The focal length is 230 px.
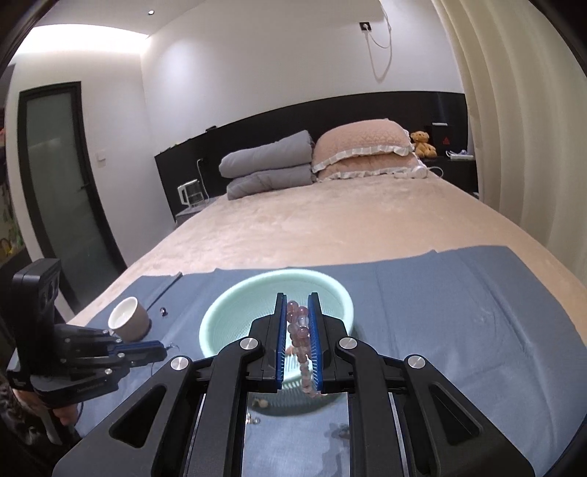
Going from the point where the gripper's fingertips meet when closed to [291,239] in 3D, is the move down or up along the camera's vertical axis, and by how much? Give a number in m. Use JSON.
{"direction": "up", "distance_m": 0.050}

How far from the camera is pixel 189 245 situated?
0.83 m

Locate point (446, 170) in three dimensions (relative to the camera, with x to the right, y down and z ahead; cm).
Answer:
(103.6, -49.2, 121.4)

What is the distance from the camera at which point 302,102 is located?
151.3 cm

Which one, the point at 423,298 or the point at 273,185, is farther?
the point at 273,185

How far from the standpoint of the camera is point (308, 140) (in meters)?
1.31

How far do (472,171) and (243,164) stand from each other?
5.221 ft

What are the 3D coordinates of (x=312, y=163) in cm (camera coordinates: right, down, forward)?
(12.2, -50.7, 136.9)

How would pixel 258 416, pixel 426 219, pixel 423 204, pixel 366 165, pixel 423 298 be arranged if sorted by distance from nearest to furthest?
1. pixel 258 416
2. pixel 423 298
3. pixel 426 219
4. pixel 423 204
5. pixel 366 165

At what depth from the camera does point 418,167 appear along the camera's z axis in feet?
3.31

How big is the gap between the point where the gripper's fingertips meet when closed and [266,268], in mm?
409

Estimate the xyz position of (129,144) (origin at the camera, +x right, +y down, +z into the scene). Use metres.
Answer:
(-1.599, -0.963, 1.616)

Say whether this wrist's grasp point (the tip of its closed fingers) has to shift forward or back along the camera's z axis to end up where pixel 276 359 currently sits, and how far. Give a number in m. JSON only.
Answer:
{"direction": "back", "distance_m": 0.061}

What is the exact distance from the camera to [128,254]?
5.354 ft

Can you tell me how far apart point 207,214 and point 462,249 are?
1211mm

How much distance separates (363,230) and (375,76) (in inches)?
58.52

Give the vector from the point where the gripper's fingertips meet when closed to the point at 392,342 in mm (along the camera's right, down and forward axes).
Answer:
(140, 104, 147)

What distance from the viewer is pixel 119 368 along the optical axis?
0.12 metres

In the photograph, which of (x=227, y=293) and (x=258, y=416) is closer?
(x=258, y=416)

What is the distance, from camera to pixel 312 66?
53.87 inches

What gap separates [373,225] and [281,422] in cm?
55.8

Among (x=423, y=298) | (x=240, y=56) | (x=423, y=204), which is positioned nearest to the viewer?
(x=423, y=298)

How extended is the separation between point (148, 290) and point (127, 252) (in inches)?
59.18

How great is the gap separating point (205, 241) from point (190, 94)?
1.74m

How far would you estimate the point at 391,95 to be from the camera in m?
1.32

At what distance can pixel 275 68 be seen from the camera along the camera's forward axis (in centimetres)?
142.5
